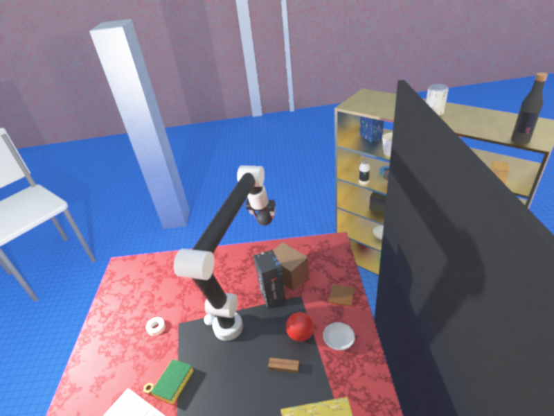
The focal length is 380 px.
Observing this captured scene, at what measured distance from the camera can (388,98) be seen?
1.72 meters

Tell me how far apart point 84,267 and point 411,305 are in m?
2.04

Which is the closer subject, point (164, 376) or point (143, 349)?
point (164, 376)

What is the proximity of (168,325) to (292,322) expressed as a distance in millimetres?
423

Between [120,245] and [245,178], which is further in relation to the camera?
[120,245]

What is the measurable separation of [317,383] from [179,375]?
38.7cm

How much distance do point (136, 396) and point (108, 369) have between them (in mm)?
149

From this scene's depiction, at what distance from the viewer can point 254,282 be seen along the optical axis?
4.405 feet

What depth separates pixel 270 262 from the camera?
3.855 ft

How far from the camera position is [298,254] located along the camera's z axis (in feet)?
4.24

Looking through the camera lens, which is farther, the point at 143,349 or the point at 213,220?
the point at 143,349

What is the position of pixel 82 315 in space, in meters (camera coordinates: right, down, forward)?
(-1.085, 0.602, 2.099)

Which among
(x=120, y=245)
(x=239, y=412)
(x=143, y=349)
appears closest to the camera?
(x=239, y=412)

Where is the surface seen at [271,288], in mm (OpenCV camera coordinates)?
(-17, 255, 1196)

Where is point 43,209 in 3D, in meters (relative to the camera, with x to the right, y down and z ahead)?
(-1.340, 0.006, 2.155)

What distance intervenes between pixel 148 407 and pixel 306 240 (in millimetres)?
777

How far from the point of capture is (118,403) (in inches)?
40.42

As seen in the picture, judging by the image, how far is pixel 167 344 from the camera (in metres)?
1.18

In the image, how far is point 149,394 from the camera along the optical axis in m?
1.05

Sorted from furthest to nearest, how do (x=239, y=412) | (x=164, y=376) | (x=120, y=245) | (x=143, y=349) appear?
(x=120, y=245), (x=143, y=349), (x=164, y=376), (x=239, y=412)

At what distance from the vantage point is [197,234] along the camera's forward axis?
2562 millimetres

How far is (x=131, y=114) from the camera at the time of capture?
6.960 feet

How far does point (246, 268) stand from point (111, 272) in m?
0.53
